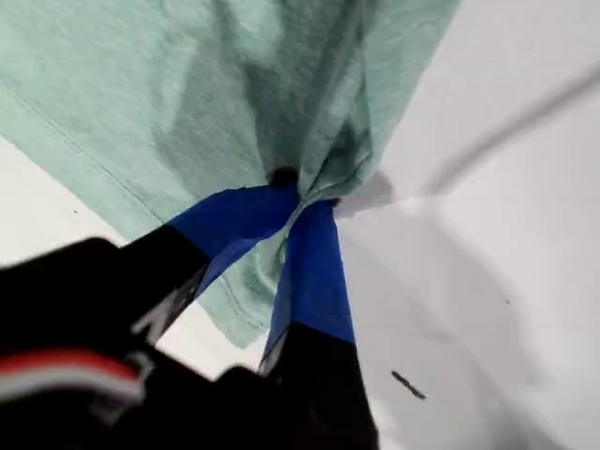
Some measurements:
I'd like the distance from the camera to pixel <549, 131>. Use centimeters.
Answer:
9.8 cm.
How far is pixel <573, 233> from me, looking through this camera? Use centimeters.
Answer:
11.0 cm.
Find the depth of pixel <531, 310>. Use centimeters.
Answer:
12.9 cm.
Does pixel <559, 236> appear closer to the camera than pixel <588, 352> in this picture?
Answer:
Yes.
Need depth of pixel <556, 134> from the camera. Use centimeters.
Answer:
9.7 cm.
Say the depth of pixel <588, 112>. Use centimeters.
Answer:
9.3 cm.
